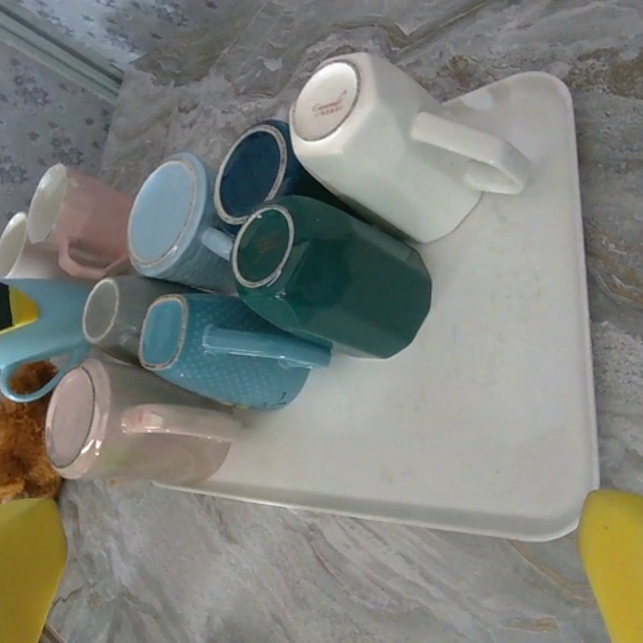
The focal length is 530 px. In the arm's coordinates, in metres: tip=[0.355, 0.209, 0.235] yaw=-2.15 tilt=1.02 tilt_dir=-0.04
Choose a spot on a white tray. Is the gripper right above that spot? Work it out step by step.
White tray: pixel (465, 434)
Where the gripper would land: (611, 518)
Error right in the picture ≈ -0.068 m
Error up in the picture ≈ 0.047 m
Picture right, in the arm's axes = (cos(yaw), sin(yaw)) = (cos(-2.15), sin(-2.15)) = (-0.547, -0.837)
Picture up, in the arm's axes = (-sin(yaw), cos(yaw)) = (0.837, -0.547)
Move = error right × picture right + error up × picture up = -0.068 × (-0.547, -0.837) + 0.047 × (0.837, -0.547) = (0.077, 0.031) m
Target = tip + move = (0.355, 0.209) + (0.077, 0.031) = (0.432, 0.240) m
Distance to move = √(0.077² + 0.031²) = 0.083 m
Lined up (within 0.02 m)? 0.083 ≥ 0.02, so no
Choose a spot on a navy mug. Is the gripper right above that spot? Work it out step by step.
Navy mug: pixel (263, 170)
Where the gripper would land: (611, 518)
Error right in the picture ≈ -0.143 m
Error up in the picture ≈ 0.217 m
Picture right, in the arm's axes = (cos(yaw), sin(yaw)) = (cos(-2.15), sin(-2.15)) = (-0.547, -0.837)
Picture up, in the arm's axes = (-sin(yaw), cos(yaw)) = (0.837, -0.547)
Move = error right × picture right + error up × picture up = -0.143 × (-0.547, -0.837) + 0.217 × (0.837, -0.547) = (0.260, 0.001) m
Target = tip + move = (0.355, 0.209) + (0.260, 0.001) = (0.615, 0.210) m
Distance to move = √(0.260² + 0.001²) = 0.260 m
Lined up (within 0.02 m)? 0.260 ≥ 0.02, so no
